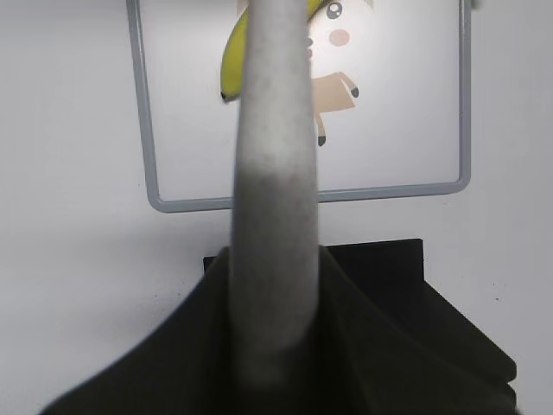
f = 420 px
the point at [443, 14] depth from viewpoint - 11.0 in.
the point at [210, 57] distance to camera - 11.0 in.
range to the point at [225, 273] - 3.9 in.
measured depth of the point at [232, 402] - 3.4 in.
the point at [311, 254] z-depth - 3.2 in.
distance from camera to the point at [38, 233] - 11.7 in.
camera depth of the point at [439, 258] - 12.2 in.
